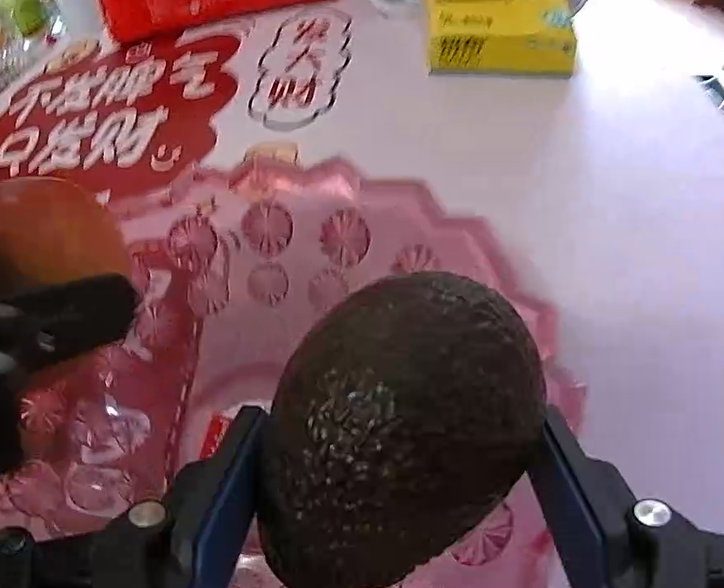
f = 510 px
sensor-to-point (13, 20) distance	51.3 centimetres
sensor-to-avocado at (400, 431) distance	8.7 centimetres
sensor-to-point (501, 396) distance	9.1 centimetres
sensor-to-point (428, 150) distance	35.7 centimetres
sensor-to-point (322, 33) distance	47.1 centimetres
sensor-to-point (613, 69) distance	41.4 centimetres
